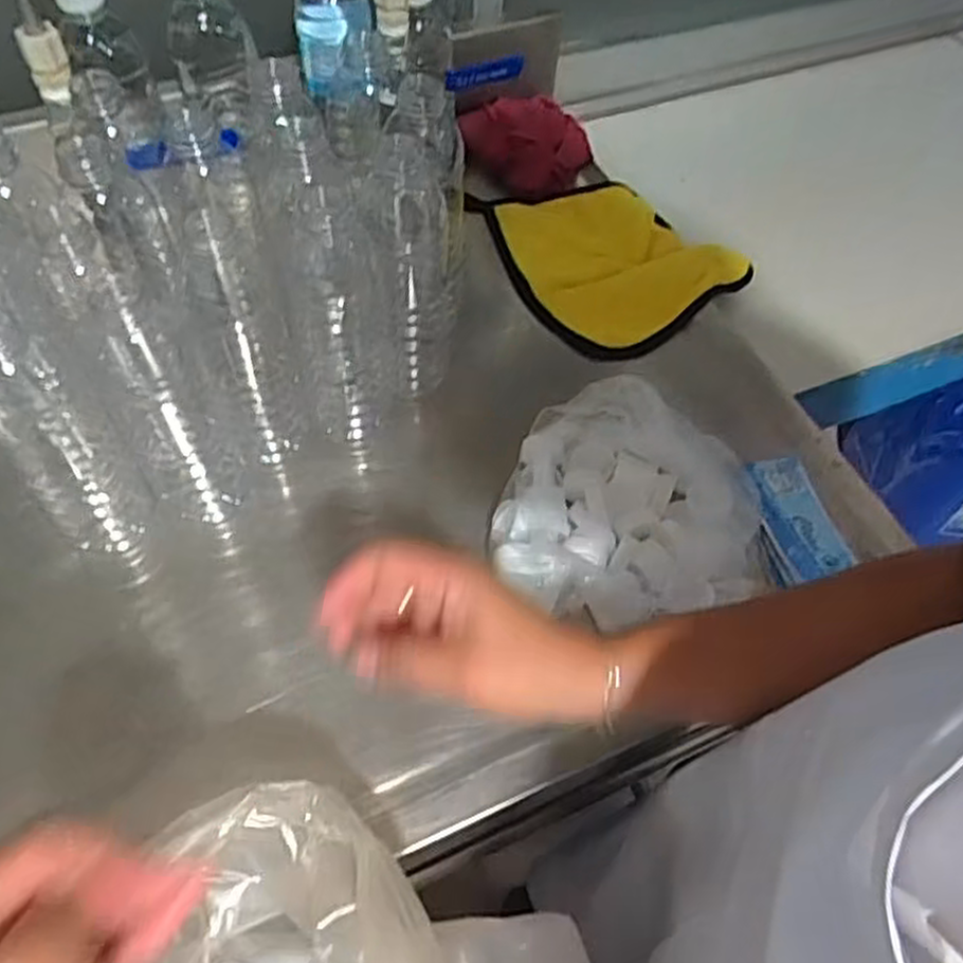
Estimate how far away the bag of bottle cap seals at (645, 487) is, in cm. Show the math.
Edge pixels: (491, 518), (760, 516)
Real size ≈ 18.0 cm
Size in the image = sqrt((760 - 491)^2 + (518 - 516)^2) = 269 px
Focal length ≈ 840 px
Distance = focal length * real size / size in the image = 840 * 18.0 / 269 = 56.2 cm
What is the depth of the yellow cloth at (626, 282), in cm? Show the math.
Edge pixels: (465, 195), (684, 326)
Real size ≈ 23.2 cm
Size in the image = sqrt((684 - 465)^2 + (326 - 195)^2) = 255 px
Distance = focal length * real size / size in the image = 840 * 23.2 / 255 = 76.4 cm
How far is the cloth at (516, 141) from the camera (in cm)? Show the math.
Edge pixels: (464, 147), (591, 148)
Real size ≈ 12.3 cm
Size in the image = sqrt((591 - 464)^2 + (148 - 147)^2) = 127 px
Distance = focal length * real size / size in the image = 840 * 12.3 / 127 = 81.4 cm
